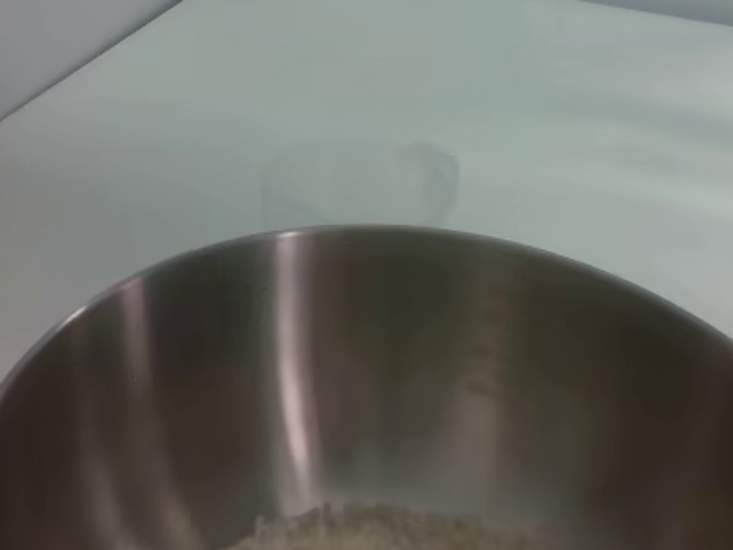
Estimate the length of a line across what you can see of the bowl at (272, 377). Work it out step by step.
Physical size ~ 9.2 cm
Edges: (427, 231), (427, 509)
Size in pixels = 509 - 231 = 278 px
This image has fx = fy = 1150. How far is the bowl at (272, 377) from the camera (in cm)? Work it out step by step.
Distance from the camera = focal length * physical size / size in pixels = 1150 * 9.2 / 278 = 38.1 cm
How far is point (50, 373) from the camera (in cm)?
32.0
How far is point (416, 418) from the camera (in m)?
0.39
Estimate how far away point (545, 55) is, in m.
0.73
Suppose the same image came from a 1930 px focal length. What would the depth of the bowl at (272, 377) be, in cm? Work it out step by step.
Distance from the camera = focal length * physical size / size in pixels = 1930 * 9.2 / 278 = 63.9 cm
